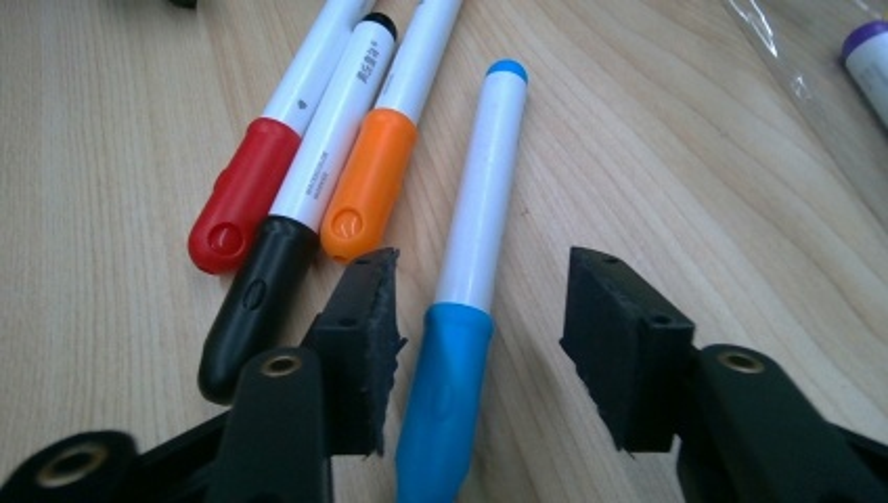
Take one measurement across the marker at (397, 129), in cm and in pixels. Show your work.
True size ≈ 1.5 cm
Edges: (367, 118), (416, 137)
Size in the image = √((416 − 367)² + (137 − 118)²) = 53 px
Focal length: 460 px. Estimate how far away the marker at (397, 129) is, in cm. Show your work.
Depth = focal length × true size / size in the image = 460 × 1.5 / 53 = 13.0 cm
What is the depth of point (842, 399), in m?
0.112
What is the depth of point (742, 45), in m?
0.169
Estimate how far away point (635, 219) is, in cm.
13.6
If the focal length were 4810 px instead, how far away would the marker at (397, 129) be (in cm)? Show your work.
Depth = focal length × true size / size in the image = 4810 × 1.5 / 53 = 136.1 cm
